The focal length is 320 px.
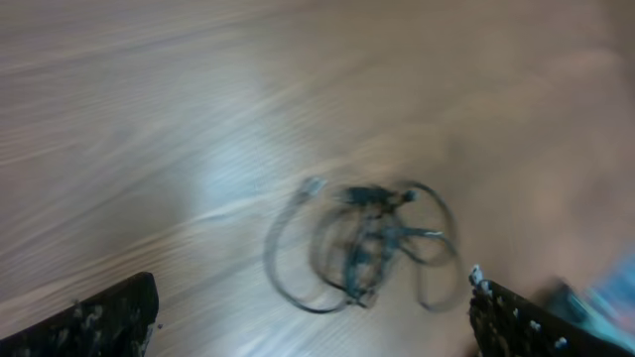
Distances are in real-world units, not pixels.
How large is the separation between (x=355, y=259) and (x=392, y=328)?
11.6 cm

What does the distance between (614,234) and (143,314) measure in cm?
84.5

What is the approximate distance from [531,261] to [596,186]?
233 mm

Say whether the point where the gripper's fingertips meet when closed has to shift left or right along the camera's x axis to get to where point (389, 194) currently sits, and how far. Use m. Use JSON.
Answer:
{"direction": "right", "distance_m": 0.104}

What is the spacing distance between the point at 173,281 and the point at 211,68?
257mm

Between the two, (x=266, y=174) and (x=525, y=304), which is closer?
(x=525, y=304)

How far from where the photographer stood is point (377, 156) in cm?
46.8

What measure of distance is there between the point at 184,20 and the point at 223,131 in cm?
14.4

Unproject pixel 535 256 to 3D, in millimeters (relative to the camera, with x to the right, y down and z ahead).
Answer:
(380, 136, 560)

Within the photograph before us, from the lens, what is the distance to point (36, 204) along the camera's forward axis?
0.327 metres

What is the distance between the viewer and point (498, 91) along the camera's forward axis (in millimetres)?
559

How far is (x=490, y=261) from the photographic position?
52.4cm

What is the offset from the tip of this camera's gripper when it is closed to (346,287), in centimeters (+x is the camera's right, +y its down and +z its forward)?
(3.9, 11.3, 34.1)

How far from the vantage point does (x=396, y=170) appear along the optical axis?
477 millimetres

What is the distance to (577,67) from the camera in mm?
639

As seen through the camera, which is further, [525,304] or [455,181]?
[455,181]

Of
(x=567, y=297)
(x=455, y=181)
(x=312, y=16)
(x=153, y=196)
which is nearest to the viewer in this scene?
(x=153, y=196)

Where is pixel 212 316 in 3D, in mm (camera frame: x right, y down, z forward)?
(-124, 162, 377)

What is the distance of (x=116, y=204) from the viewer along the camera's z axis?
0.352 m

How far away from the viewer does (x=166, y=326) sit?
35.9cm

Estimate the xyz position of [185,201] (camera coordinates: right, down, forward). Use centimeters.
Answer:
(-15.6, 2.7, 37.6)

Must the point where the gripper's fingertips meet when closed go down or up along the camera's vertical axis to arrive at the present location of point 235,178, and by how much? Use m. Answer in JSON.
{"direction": "up", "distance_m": 0.034}

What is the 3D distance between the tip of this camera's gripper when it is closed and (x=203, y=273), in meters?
0.321

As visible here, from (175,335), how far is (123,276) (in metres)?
0.088

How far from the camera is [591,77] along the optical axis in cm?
65.2

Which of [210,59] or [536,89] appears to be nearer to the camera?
[210,59]

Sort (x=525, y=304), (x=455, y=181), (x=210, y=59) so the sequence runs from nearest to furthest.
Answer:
(x=525, y=304) < (x=210, y=59) < (x=455, y=181)
